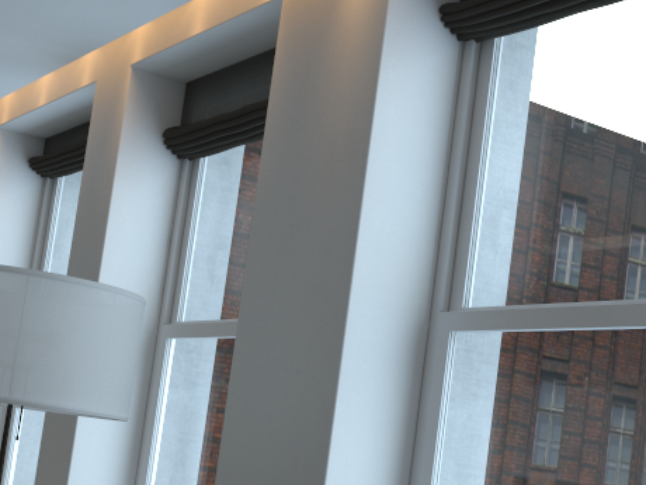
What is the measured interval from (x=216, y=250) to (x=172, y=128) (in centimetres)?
69

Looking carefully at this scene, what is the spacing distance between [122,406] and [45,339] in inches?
13.8

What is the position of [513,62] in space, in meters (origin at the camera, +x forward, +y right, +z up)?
(4.07, 0.62, 0.58)

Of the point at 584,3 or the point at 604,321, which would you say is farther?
the point at 584,3

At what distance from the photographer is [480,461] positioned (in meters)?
3.73

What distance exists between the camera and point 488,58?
4.17 m

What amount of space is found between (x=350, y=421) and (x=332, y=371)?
6.5 inches

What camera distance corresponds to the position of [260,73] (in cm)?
535

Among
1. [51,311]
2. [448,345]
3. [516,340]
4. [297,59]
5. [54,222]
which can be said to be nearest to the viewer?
[51,311]

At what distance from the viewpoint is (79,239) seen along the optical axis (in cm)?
593

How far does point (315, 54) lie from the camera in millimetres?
4405

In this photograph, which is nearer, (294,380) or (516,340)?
(516,340)

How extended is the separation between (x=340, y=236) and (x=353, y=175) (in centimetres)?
20

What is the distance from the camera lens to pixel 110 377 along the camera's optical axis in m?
3.53

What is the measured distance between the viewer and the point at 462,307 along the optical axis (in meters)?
4.01

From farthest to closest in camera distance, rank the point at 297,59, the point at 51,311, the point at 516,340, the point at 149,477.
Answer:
1. the point at 149,477
2. the point at 297,59
3. the point at 516,340
4. the point at 51,311

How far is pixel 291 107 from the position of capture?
4.47 meters

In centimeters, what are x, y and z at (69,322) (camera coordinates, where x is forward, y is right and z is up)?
(343, -70, -22)

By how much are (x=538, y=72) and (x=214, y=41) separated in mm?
1796

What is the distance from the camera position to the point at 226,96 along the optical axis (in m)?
5.58

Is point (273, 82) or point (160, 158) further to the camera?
point (160, 158)

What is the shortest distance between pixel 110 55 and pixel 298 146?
6.60 ft

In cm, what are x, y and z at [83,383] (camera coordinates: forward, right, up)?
(345, -66, -39)
